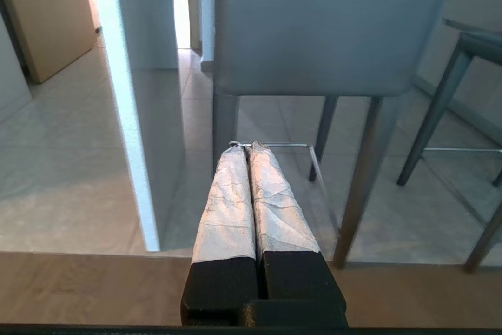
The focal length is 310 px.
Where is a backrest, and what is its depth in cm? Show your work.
Location: (300, 47)
Opposite edges: (215, 48), (424, 48)
Size in the image = 424 - 215 = 209 px
Actual size ≈ 37.5 cm
Depth = focal length · actual size / size in the image = 310 · 37.5 / 209 = 55.6 cm
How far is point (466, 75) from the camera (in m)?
1.651
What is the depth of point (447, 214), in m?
1.114
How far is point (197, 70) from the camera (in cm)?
236.2
